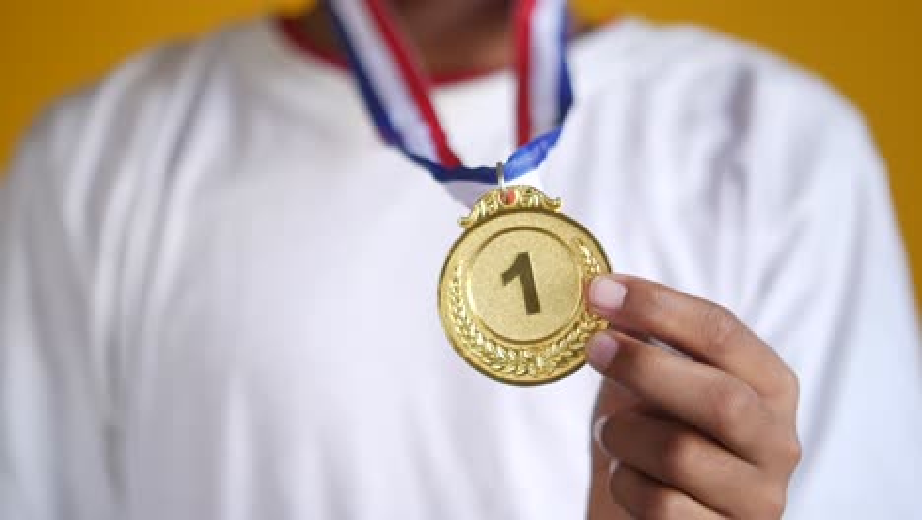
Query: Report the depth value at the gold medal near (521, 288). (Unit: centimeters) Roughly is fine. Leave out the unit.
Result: 57
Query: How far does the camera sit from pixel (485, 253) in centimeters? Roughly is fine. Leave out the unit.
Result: 57
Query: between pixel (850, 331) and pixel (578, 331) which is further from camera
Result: pixel (850, 331)
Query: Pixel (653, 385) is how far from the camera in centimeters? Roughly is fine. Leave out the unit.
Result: 57
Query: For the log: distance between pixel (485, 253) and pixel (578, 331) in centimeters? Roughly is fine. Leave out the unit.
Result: 4
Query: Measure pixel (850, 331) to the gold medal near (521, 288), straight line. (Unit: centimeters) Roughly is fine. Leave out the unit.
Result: 20
